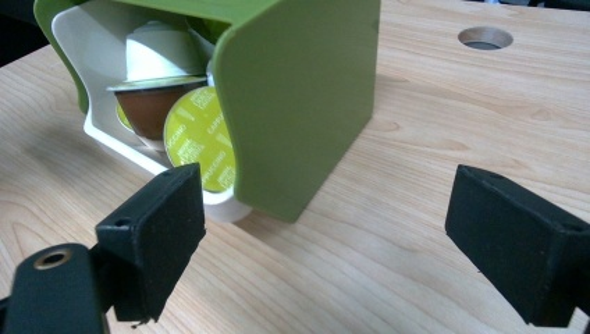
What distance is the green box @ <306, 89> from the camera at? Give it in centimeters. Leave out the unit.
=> 14.9
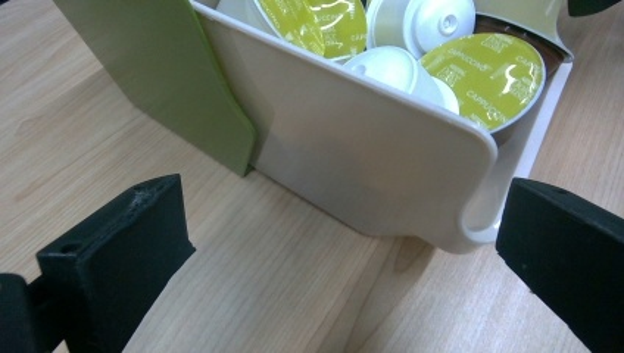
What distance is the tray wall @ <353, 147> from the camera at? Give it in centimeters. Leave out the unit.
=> 11.3
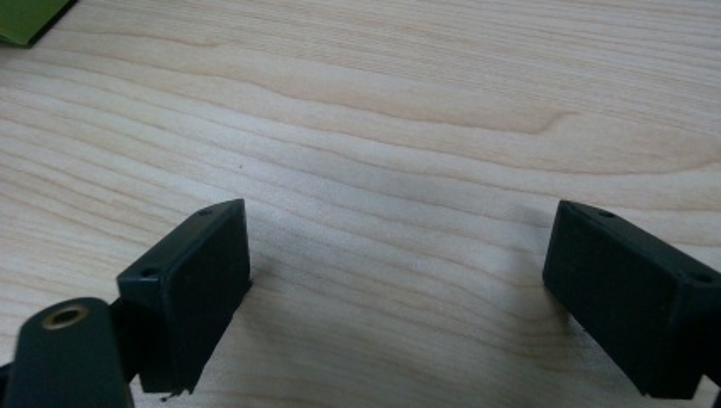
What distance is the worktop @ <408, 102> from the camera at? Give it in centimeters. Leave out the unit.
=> 13.0
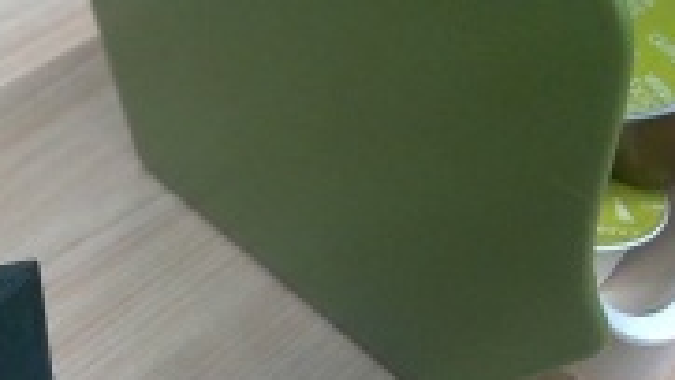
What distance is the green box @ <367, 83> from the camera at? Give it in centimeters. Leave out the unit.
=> 14.0
